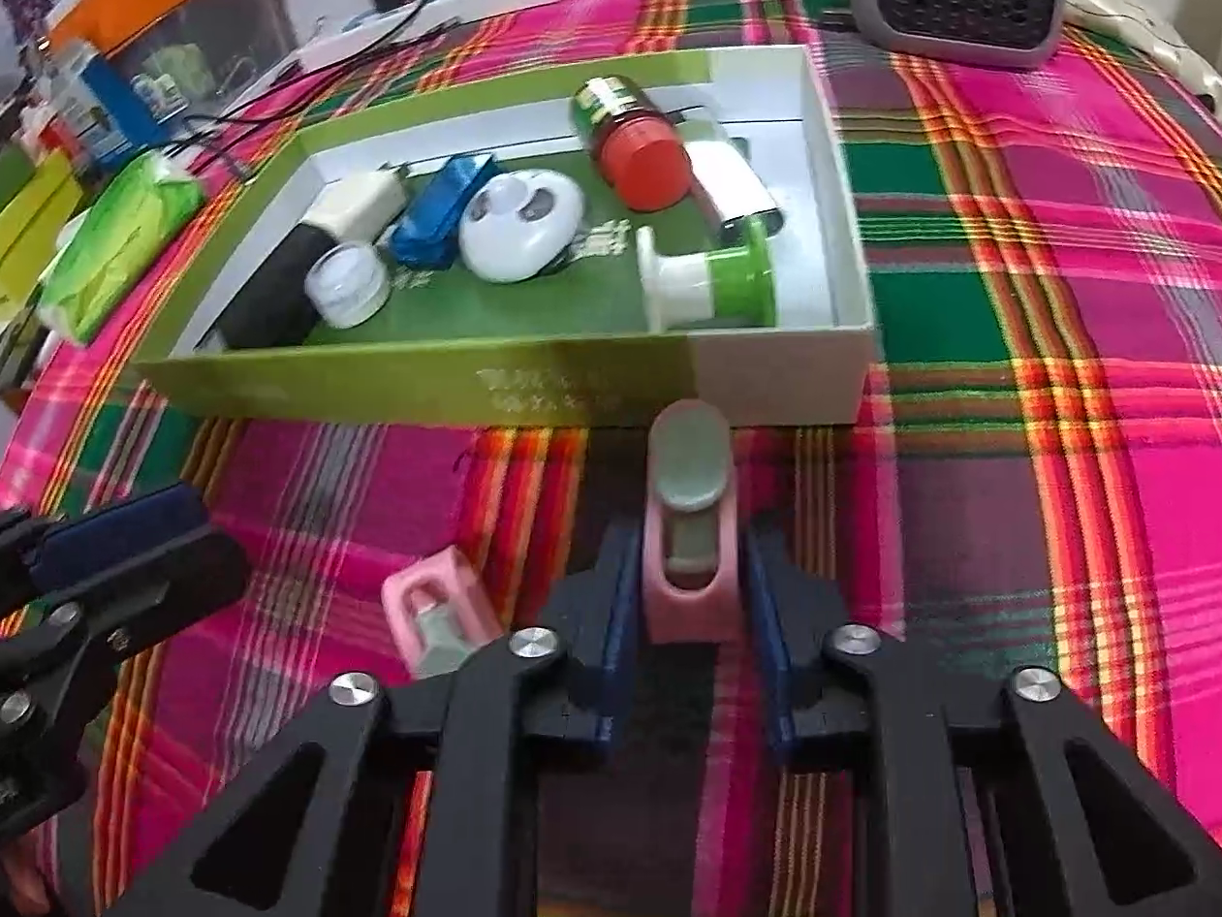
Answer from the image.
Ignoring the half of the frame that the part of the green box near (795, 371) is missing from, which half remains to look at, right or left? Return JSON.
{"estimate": "right"}

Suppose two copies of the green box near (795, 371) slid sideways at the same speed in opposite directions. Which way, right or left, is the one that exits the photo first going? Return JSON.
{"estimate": "right"}

